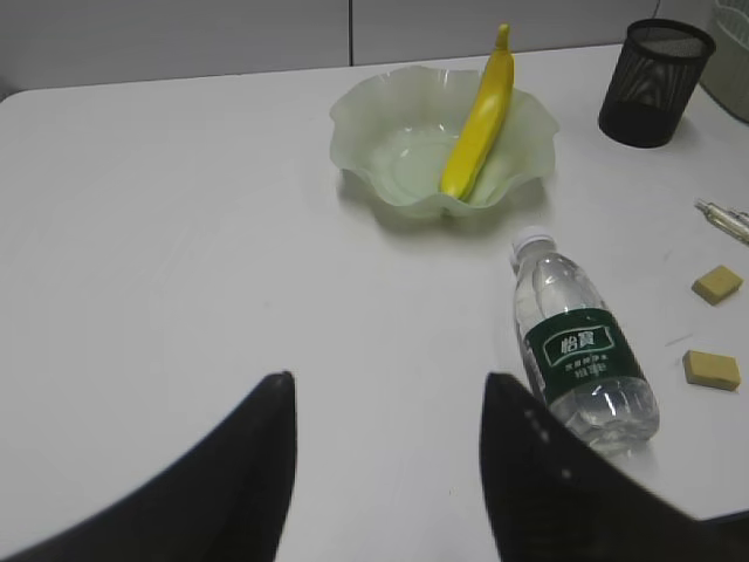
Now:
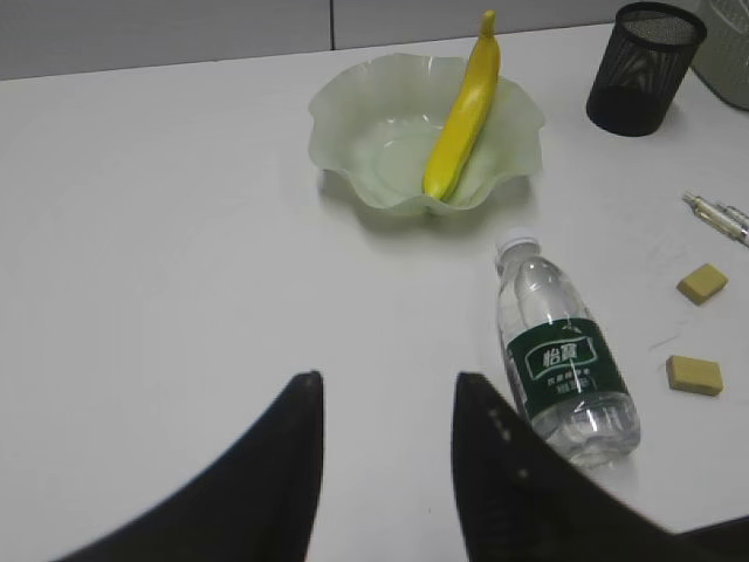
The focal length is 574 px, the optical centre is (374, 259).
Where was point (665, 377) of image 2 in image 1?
[682, 371]
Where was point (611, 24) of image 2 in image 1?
[621, 44]
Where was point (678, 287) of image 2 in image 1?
[693, 287]
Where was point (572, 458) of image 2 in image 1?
[591, 443]
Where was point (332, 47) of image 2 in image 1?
[351, 63]
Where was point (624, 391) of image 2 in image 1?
[642, 378]
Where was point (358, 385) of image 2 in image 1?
[376, 374]
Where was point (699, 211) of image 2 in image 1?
[712, 217]
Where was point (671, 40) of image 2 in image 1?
[680, 54]
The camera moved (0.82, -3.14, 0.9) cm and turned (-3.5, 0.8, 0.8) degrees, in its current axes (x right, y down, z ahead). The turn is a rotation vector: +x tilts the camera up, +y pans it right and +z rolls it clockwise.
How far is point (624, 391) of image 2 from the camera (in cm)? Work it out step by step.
In image 1: (642, 378)
Lens distortion: small
With the camera's turn undone = (642, 378) rotated by (3.5, -0.8, -0.8) degrees = (631, 338)
Disparity in y = 338 - 391 = -53 px
Pixels from centre = 338 - 259 = 79 px
Depth = (focal length × move down - pixels from centre × move ahead) / disparity = (574 × (-3.14) - 79 × 0.9) / (-53) = (-1802.36 - 71.1) / (-53) = -1873.46 / (-53) = 35.3 cm
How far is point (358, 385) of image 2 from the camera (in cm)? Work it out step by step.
In image 1: (376, 374)
Lens distortion: small
With the camera's turn undone = (376, 374) rotated by (3.5, -0.8, -0.8) degrees = (369, 338)
Disparity in y = 338 - 385 = -47 px
Pixels from centre = 338 - 259 = 79 px
Depth = (focal length × move down - pixels from centre × move ahead) / disparity = (574 × (-3.14) - 79 × 0.9) / (-47) = (-1802.36 - 71.1) / (-47) = -1873.46 / (-47) = 39.9 cm
